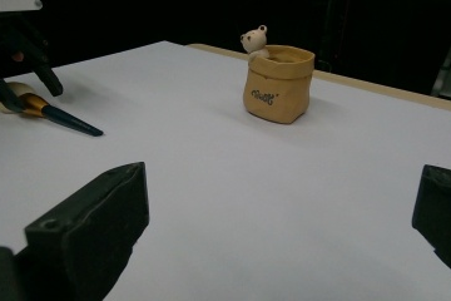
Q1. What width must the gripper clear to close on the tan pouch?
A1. 3.0 inches.

